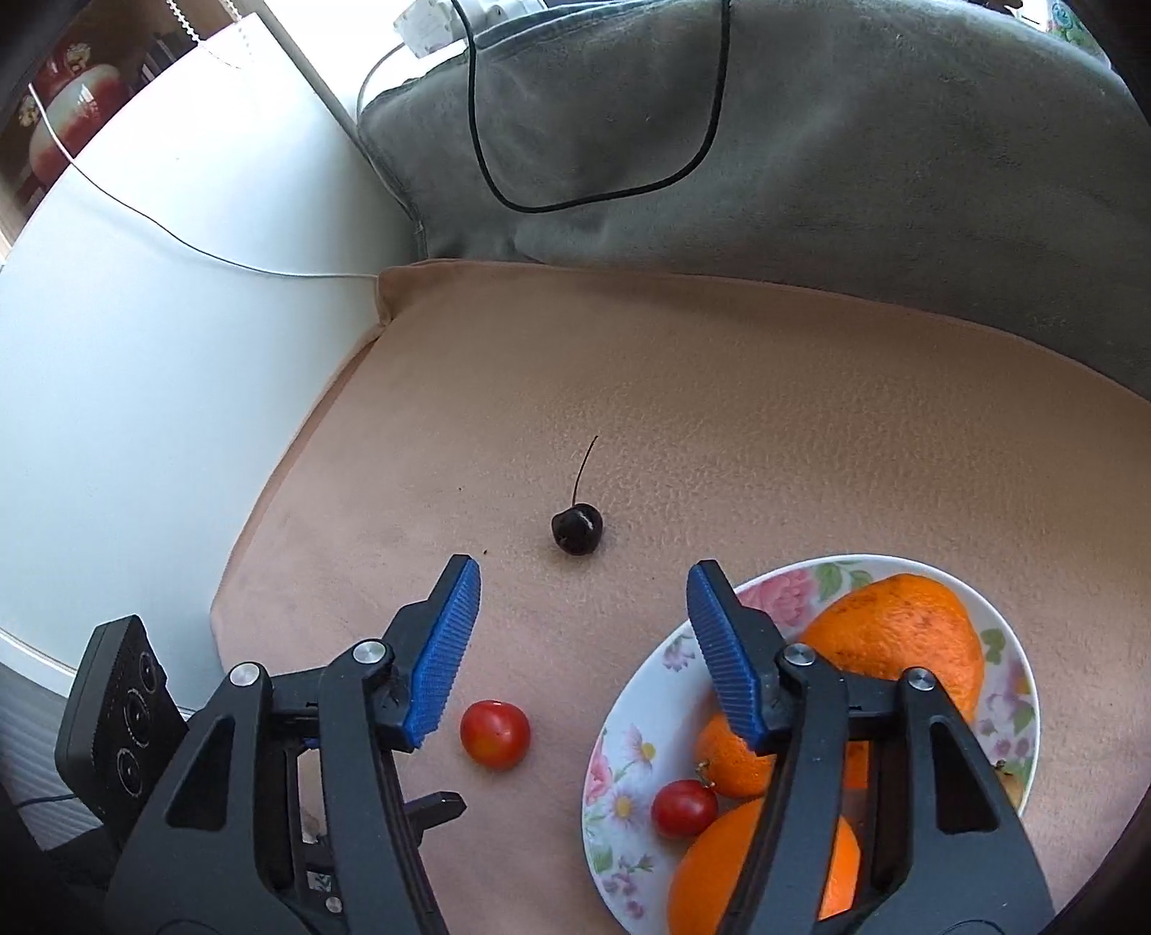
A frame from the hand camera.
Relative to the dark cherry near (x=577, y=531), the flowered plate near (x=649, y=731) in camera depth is closer.
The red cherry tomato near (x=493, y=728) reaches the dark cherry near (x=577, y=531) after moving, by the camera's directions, 4 cm to the right, 8 cm up and 5 cm forward.
